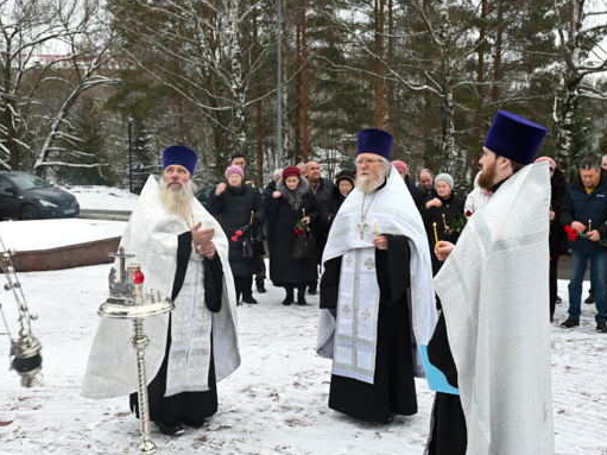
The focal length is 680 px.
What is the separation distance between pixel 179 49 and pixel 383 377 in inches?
613

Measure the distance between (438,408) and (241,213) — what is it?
5567 mm

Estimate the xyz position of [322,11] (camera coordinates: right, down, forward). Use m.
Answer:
(0.52, -5.83, 18.65)

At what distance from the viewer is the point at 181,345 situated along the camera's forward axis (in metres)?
4.48

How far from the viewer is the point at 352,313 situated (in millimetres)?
4760

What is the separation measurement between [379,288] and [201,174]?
22441 mm

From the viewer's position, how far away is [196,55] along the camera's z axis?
58.9ft

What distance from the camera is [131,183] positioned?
30956 millimetres

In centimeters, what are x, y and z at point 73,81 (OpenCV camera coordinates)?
(-709, -449, 2120)

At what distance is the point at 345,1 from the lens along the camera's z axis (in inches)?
720

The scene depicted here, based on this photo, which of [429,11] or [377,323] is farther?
[429,11]

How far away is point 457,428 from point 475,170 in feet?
50.0

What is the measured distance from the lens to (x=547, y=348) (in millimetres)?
3136

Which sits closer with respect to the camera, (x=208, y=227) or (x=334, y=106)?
(x=208, y=227)

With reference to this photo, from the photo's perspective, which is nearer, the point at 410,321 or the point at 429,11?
the point at 410,321

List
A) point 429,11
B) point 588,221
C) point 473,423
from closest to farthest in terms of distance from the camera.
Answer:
point 473,423 < point 588,221 < point 429,11

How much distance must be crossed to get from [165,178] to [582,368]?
162 inches

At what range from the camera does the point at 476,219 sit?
123 inches

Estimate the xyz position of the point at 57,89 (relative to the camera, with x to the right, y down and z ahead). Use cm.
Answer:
(-782, -437, 2189)

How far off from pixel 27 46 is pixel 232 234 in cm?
1313

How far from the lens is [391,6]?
1802 centimetres

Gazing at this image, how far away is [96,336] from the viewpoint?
14.4 ft

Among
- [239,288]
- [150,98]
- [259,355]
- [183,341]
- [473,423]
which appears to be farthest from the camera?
[150,98]
